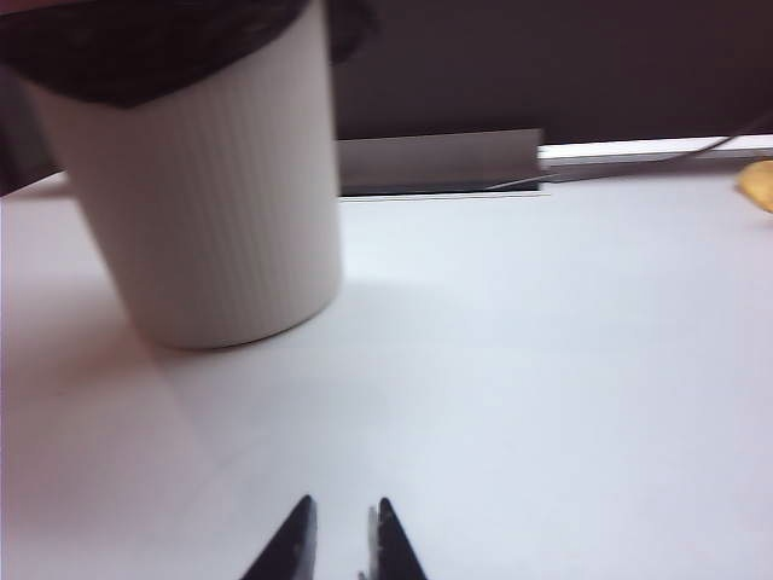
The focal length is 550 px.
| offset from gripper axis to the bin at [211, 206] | left 120 mm; down 66 mm |
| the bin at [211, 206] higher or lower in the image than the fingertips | higher |
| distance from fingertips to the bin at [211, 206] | 315 mm |
